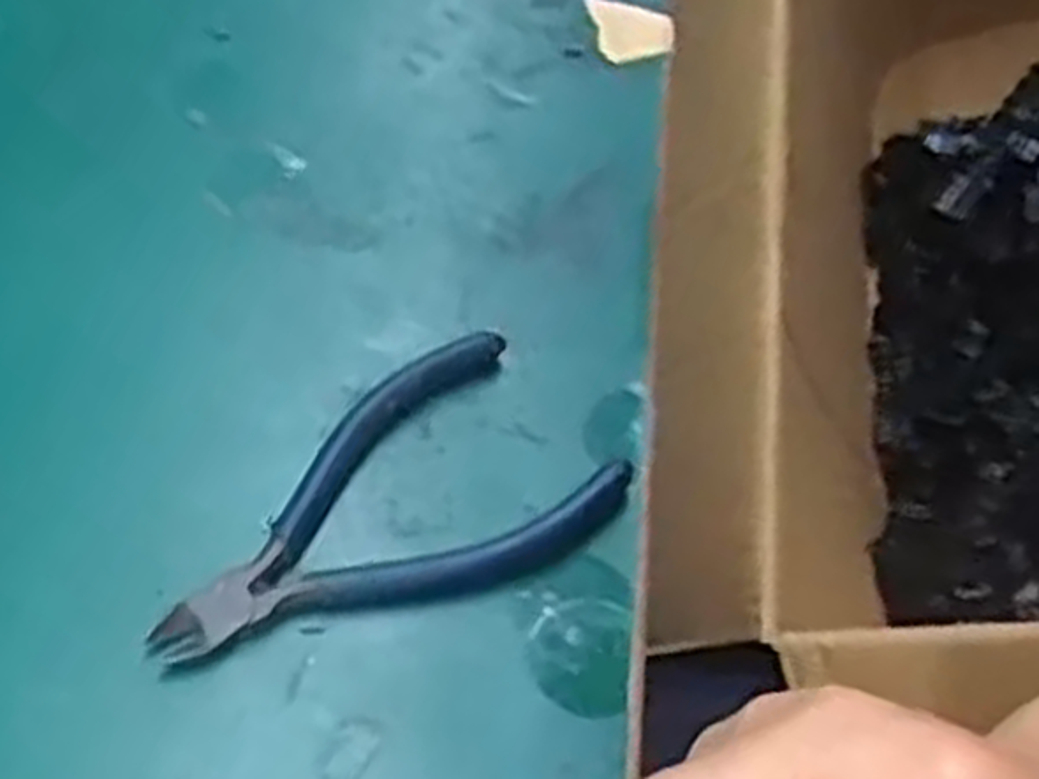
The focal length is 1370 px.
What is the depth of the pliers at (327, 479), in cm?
33.0
